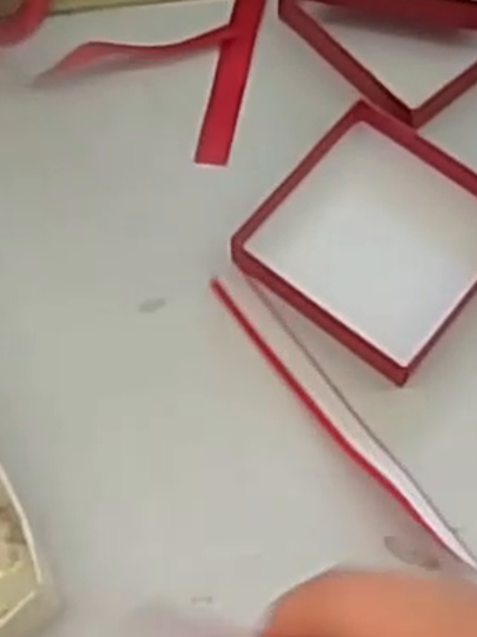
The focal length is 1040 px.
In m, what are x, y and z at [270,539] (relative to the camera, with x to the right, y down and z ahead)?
(0.012, 0.085, 0.403)

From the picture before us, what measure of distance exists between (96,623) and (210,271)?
5.84 inches

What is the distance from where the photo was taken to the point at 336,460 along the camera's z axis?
412mm

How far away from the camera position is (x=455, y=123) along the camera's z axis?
0.455m

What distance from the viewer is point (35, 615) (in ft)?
1.281

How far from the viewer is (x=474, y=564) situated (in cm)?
39.2

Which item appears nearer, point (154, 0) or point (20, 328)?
point (20, 328)

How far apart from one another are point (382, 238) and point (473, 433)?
8.7 cm

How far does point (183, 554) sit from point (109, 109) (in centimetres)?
20.8

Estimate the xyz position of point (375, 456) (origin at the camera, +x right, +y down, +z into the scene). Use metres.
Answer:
(0.054, 0.054, 0.409)

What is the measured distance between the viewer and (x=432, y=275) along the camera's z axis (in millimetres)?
419

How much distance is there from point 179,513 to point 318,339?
9.1 centimetres

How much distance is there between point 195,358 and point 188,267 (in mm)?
41

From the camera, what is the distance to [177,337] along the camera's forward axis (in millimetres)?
434

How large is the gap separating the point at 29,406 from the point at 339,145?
17.2 cm

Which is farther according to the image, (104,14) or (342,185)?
(104,14)

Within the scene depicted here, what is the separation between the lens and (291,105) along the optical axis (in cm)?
47.8

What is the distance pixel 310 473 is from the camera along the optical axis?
411 millimetres

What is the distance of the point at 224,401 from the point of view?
423 millimetres

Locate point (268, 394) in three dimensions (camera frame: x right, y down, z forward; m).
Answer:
(0.013, 0.031, 0.424)

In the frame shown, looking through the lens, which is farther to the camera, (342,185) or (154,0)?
(154,0)
